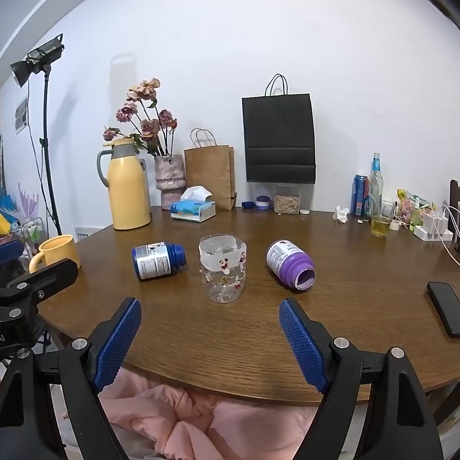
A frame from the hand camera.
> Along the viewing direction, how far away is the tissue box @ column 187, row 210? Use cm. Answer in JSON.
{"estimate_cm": 73.2}
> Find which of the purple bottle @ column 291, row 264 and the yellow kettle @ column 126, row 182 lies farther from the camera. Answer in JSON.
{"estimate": "yellow kettle"}
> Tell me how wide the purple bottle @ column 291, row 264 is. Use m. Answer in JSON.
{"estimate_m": 0.060}
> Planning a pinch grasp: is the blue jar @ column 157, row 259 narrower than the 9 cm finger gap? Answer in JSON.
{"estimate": true}
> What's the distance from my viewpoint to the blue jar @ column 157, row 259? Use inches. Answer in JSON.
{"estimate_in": 15.1}
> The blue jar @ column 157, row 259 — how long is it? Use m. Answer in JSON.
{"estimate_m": 0.097}
